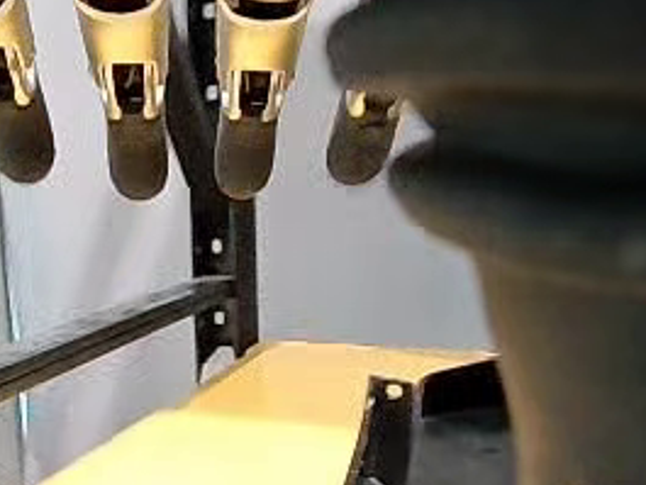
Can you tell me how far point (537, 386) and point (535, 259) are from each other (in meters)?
0.01

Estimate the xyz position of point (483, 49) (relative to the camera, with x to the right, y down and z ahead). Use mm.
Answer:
(10, -13, 52)

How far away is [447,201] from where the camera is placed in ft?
0.20

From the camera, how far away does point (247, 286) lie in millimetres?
649

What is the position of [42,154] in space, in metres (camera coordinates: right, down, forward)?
(-0.070, -0.022, 0.176)

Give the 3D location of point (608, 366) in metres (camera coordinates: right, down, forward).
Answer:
(0.020, 0.009, 0.055)

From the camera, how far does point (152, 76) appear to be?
0.17m

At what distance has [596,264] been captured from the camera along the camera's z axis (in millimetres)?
54

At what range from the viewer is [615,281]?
0.173 feet

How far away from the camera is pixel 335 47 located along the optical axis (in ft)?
0.22

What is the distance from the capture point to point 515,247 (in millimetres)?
58

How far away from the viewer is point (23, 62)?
148 mm

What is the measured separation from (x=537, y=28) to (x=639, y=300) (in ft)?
0.06

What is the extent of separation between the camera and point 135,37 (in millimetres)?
158
